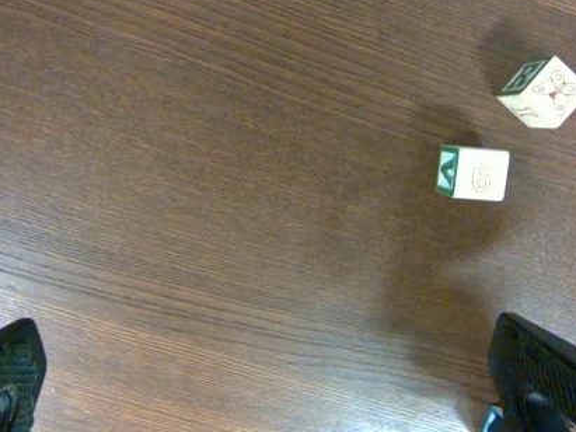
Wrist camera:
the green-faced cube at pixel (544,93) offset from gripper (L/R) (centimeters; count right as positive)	+15.9
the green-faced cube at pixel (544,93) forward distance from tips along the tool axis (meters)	0.187
